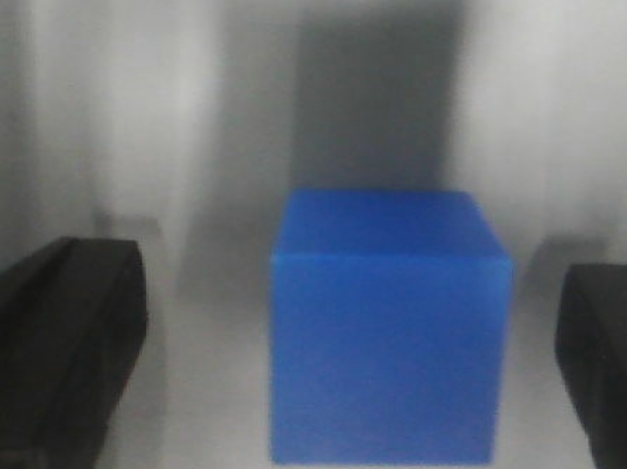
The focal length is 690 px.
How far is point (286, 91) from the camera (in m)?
0.129
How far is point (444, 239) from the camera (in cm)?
10.6
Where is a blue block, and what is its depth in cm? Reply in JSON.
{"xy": [392, 280], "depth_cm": 9.9}
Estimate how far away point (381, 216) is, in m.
0.117
